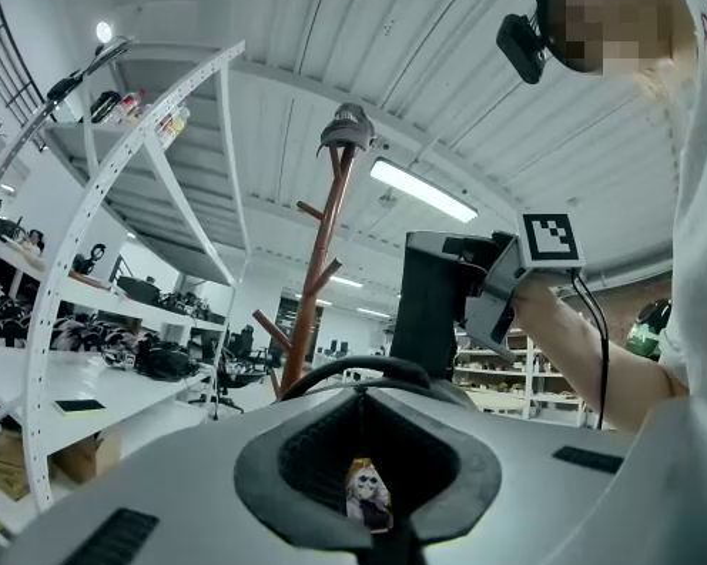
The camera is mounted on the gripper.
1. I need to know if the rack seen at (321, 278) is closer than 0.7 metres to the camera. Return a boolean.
True
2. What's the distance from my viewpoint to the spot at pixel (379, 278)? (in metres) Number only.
4.76
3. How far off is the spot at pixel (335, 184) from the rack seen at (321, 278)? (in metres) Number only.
0.24
